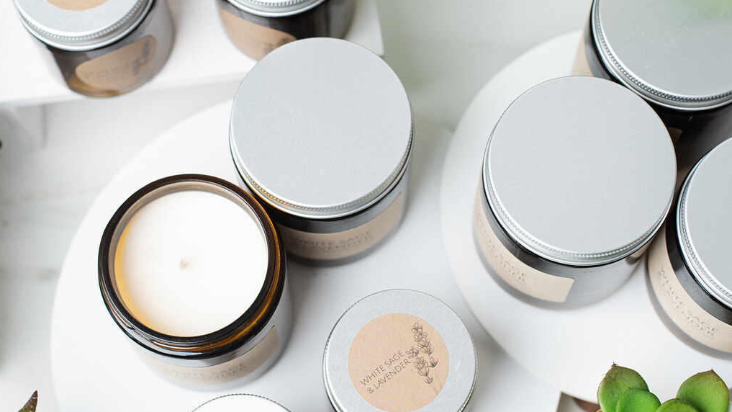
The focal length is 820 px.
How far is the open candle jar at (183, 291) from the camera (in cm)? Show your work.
Opposite edges: (194, 174), (194, 389)
True span ~ 12.0 cm
Span in the image = 389 - 174 = 215 px
Distance from the camera = focal length * true span / span in the image = 820 * 12.0 / 215 = 45.8 cm
